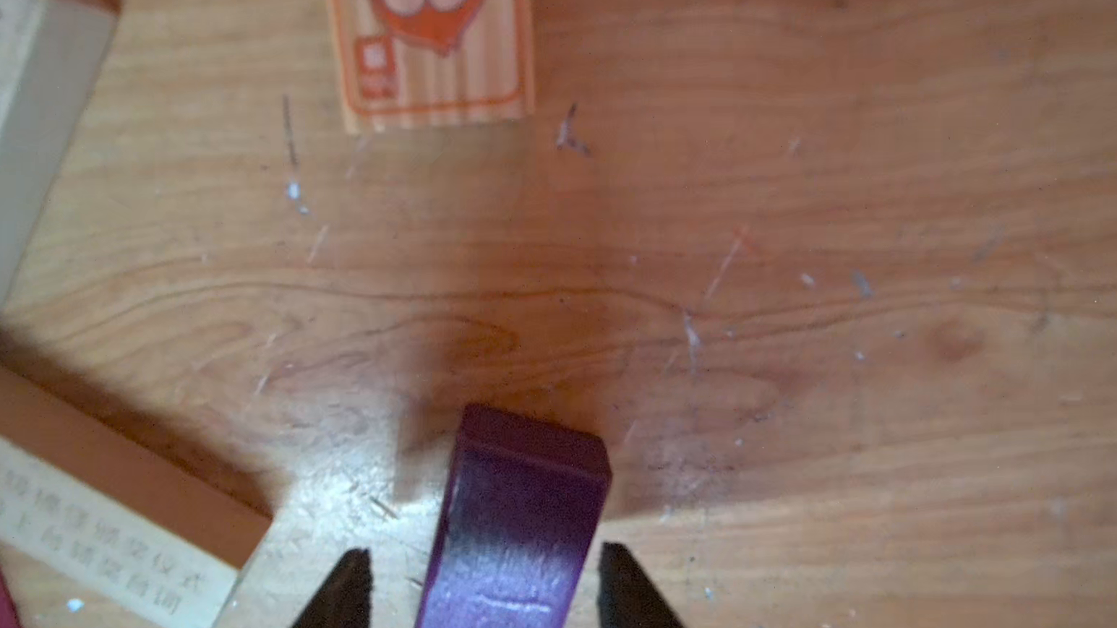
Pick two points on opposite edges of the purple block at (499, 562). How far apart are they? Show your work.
Actual size ≈ 2.8 cm
Edge pixels: (433, 544), (576, 584)
Apparent size = sqrt((576 - 433)^2 + (584 - 544)^2) = 148 px
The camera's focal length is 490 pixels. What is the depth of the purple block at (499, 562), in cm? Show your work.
Distance = focal length * actual size / apparent size = 490 * 2.8 / 148 = 9.3 cm
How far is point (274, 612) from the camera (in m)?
0.122
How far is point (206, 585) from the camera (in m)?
0.102
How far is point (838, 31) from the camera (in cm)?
7.9
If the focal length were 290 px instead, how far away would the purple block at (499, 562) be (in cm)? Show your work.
Distance = focal length * actual size / apparent size = 290 * 2.8 / 148 = 5.5 cm
